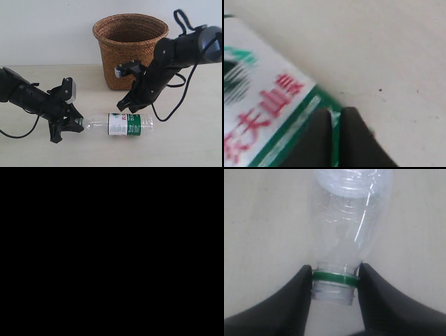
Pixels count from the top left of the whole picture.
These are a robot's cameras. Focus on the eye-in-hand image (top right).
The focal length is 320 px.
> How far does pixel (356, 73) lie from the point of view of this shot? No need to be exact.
7 inches
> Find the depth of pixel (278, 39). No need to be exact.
7 inches
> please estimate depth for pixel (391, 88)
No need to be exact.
7 inches
